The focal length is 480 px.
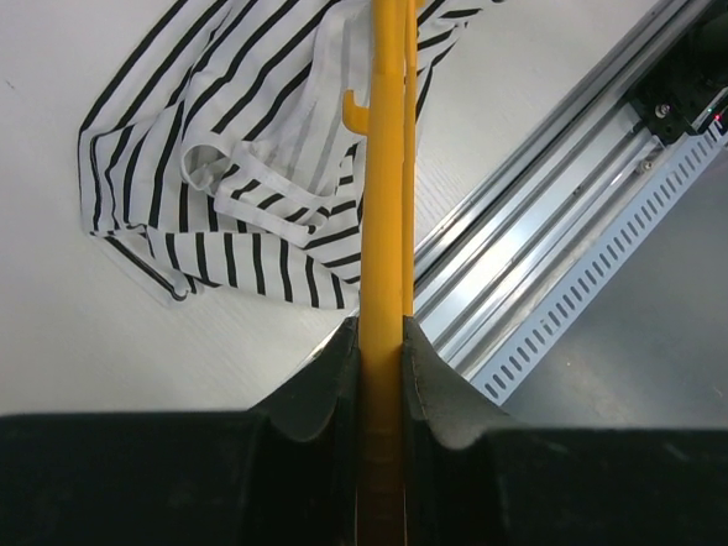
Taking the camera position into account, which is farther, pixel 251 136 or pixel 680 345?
pixel 680 345

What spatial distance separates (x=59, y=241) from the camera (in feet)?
1.085

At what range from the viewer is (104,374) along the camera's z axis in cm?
34.4

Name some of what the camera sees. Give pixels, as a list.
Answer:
- amber hanger (389, 153)

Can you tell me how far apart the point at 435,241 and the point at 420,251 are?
0.051ft

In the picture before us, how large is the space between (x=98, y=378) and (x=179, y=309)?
72mm

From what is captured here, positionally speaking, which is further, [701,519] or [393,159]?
[393,159]

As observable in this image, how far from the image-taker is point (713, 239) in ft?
1.581

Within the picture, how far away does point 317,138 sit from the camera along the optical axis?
313 mm

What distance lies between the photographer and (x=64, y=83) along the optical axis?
1.068ft

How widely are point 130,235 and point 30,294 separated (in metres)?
0.075

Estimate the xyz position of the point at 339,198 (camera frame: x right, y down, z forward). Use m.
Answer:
(-0.017, -0.053, 0.340)

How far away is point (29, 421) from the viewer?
3.5 cm

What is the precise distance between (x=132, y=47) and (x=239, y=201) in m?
0.146

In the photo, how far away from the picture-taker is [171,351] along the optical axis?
1.163 feet

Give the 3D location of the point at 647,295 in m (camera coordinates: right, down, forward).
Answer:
(0.278, 0.022, 0.464)

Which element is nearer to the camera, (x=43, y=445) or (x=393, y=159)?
(x=43, y=445)

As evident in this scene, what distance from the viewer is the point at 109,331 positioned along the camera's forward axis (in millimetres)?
343
